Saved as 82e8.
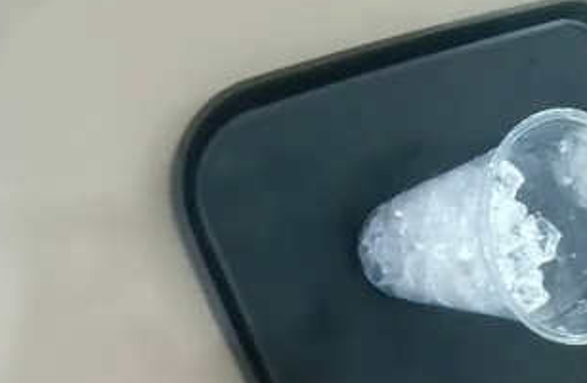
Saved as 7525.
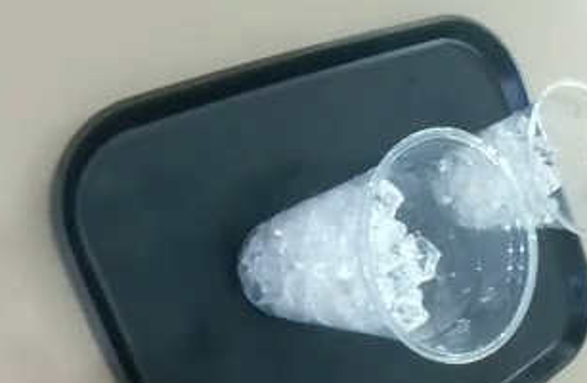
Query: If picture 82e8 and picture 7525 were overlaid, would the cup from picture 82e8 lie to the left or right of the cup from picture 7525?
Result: right
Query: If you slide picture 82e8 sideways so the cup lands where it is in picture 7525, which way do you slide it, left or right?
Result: left
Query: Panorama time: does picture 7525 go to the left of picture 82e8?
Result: no
